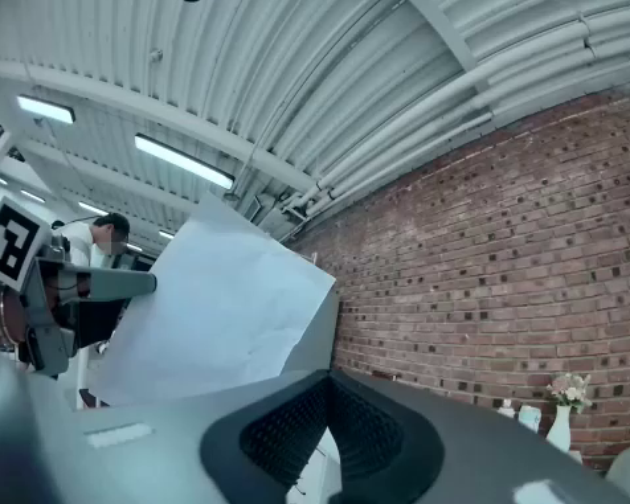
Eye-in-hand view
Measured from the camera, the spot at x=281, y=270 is 224 mm away.
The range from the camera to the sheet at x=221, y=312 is 195 mm.
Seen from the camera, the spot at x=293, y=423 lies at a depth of 68 mm.
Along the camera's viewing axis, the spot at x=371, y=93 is 1320 mm out.
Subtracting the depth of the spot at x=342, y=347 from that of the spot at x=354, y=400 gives -1370 mm.
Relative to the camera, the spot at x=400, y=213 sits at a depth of 1443 mm.
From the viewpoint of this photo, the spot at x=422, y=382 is 833 mm away.
